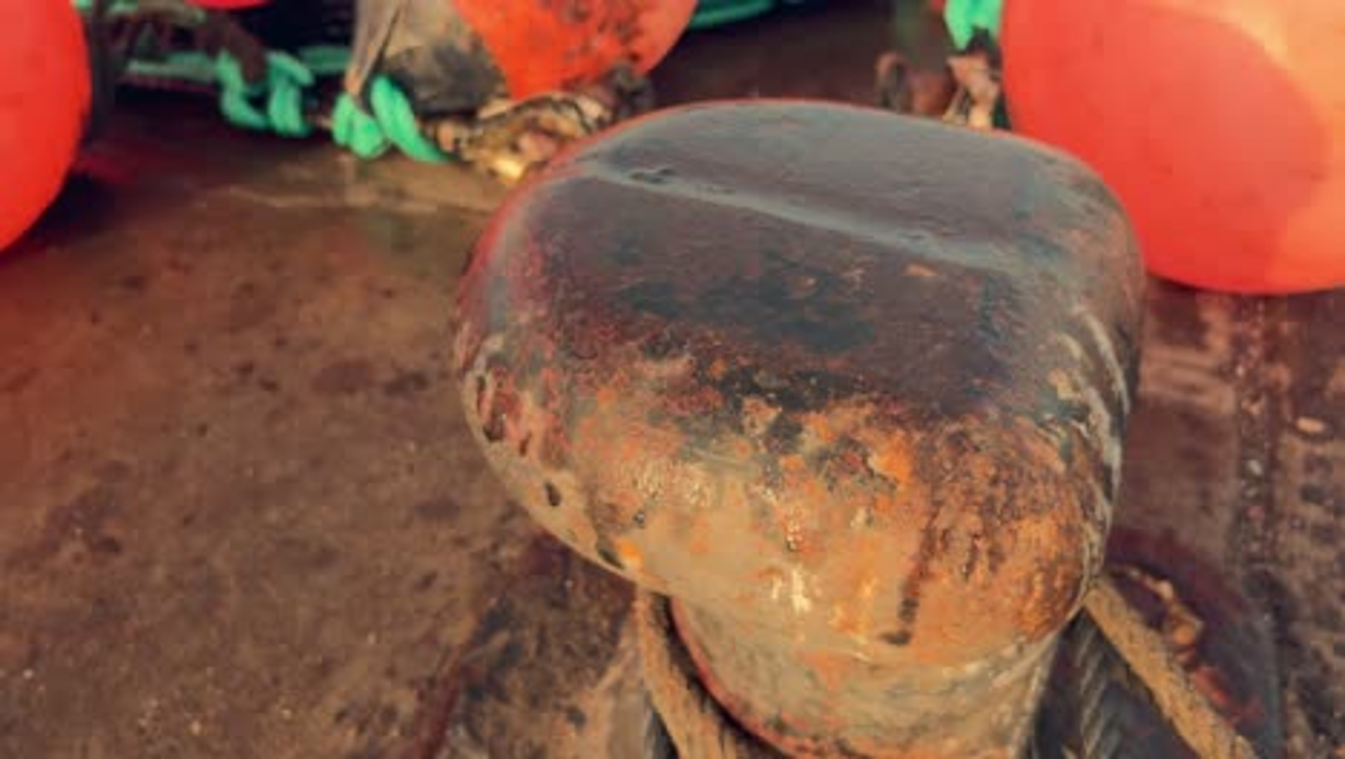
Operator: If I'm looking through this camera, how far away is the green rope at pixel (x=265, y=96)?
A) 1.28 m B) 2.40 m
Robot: B)
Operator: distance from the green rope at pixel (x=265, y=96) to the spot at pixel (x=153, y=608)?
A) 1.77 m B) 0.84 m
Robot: B)
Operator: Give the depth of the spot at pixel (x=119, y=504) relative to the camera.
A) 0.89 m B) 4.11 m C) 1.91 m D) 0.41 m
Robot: C)
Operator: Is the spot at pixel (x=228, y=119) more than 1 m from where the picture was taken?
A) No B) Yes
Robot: B)
